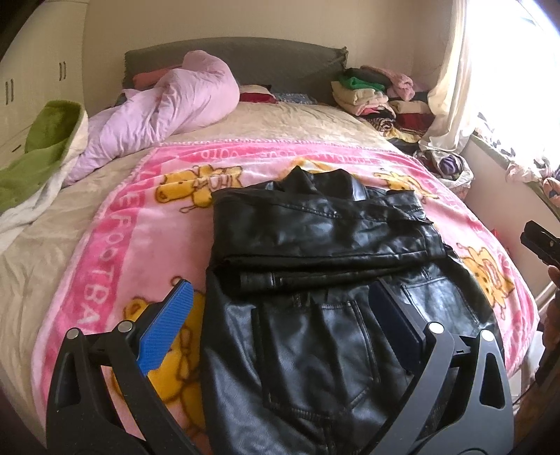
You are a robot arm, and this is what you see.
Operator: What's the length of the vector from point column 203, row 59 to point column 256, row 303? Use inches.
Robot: 52.2 inches
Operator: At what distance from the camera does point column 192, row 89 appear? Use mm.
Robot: 717 millimeters
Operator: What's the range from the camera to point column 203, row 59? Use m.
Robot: 0.935 meters
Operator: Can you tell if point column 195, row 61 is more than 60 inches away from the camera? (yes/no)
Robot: no
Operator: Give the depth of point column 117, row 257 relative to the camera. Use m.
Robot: 0.273 meters
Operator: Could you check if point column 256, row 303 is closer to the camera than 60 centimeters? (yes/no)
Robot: yes
